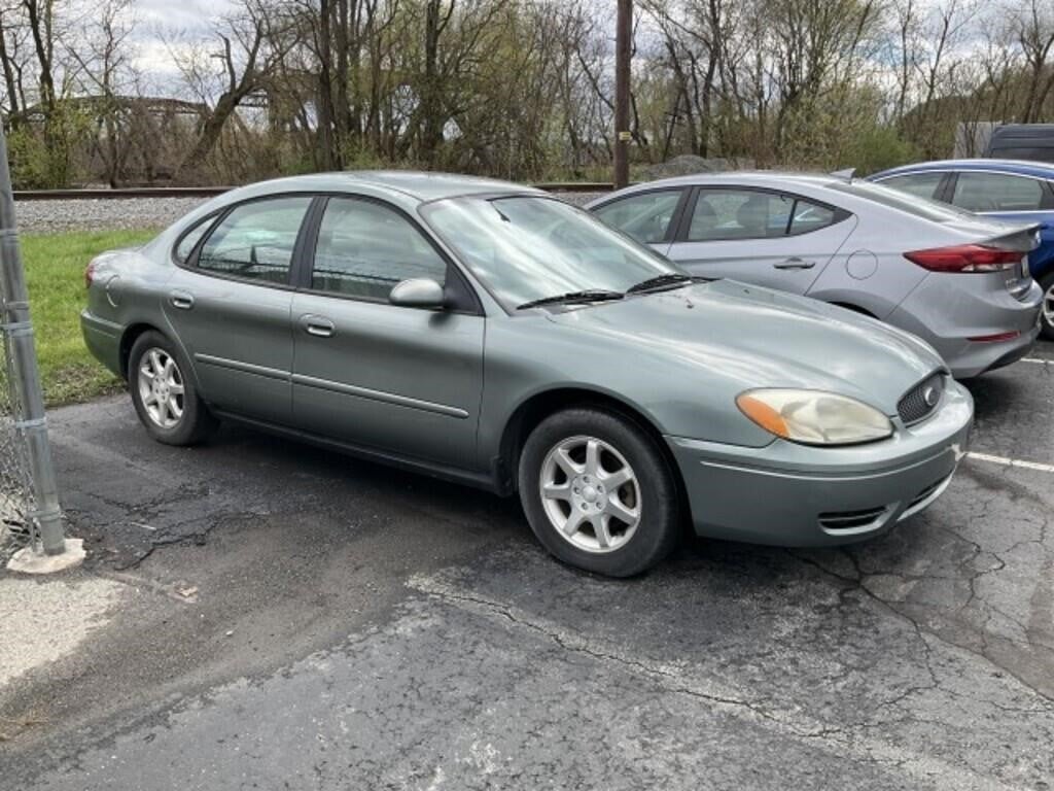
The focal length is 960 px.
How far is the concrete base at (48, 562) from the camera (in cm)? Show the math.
Opposite edges: (6, 566), (86, 550)
Real size: about 33.7 cm
Size in pixels = sqrt((86 - 6)^2 + (566 - 550)^2) = 82 px
Distance from the camera = focal length * real size / size in pixels = 960 * 33.7 / 82 = 394.5 cm
